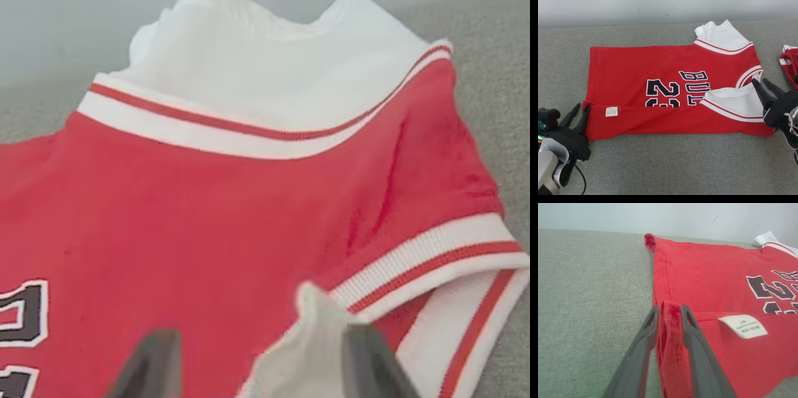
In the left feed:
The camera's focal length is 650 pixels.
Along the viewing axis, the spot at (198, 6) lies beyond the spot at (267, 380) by 0.135 metres.
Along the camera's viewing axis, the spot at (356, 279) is 0.172 metres out.
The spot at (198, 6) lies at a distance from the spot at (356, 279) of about 0.161 metres.
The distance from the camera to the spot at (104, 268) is 0.214 metres.
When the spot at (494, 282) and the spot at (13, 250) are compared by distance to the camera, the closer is the spot at (494, 282).
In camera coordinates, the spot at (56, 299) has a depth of 0.213 metres.
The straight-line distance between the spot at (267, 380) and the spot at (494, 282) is 0.067 metres.
